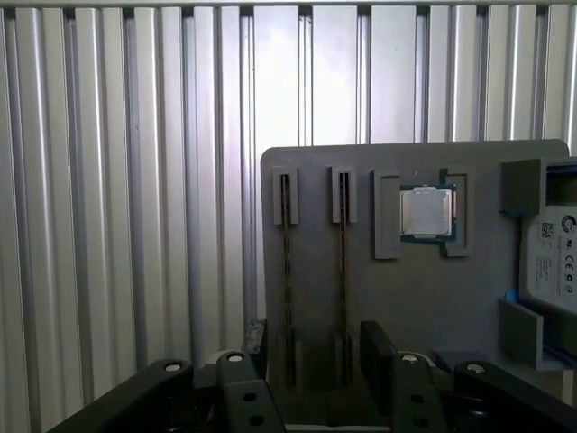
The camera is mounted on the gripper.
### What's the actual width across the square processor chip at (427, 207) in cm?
3.3 centimetres

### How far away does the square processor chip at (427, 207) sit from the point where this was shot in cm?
I'd estimate 22.8 centimetres.

